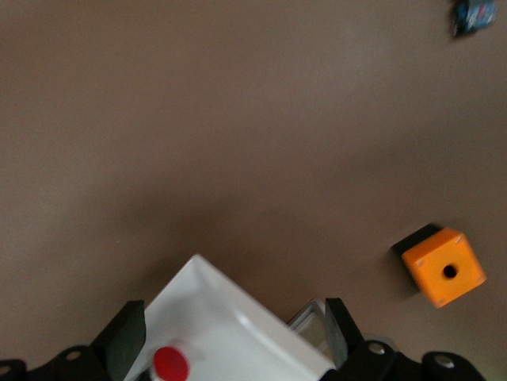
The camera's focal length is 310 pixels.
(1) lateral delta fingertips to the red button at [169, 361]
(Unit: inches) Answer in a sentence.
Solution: In the left-right direction, the red button at [169, 361] is displaced from the claw by 2.8 inches left.
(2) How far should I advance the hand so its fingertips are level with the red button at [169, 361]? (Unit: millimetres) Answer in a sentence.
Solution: For the fingertips to be even with the red button at [169, 361], the arm must advance 116 millimetres.
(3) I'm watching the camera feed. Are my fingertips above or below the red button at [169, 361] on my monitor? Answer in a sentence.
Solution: In the shot, the fingertips are above the red button at [169, 361].
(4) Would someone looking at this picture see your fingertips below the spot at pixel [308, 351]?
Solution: No.
